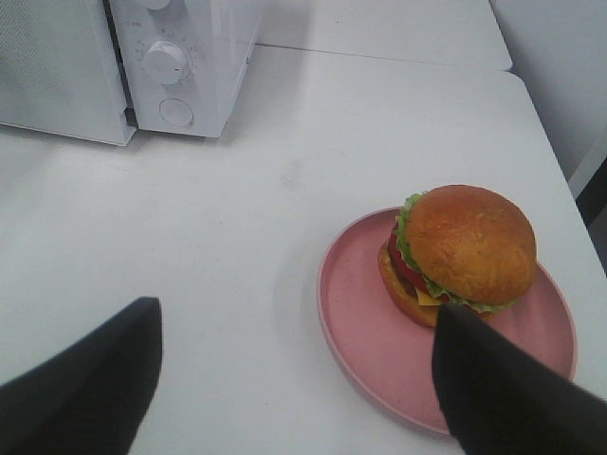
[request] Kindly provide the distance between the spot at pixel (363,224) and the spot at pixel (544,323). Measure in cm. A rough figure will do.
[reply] ~17 centimeters
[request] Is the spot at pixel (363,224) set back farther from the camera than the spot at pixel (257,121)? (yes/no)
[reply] No
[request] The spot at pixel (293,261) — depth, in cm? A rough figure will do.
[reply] ~43 centimeters
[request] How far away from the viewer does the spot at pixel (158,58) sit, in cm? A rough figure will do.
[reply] ~44 centimeters
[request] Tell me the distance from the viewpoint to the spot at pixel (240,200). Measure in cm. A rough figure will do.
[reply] ~48 centimeters
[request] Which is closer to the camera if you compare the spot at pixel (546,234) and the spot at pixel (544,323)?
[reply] The spot at pixel (544,323)
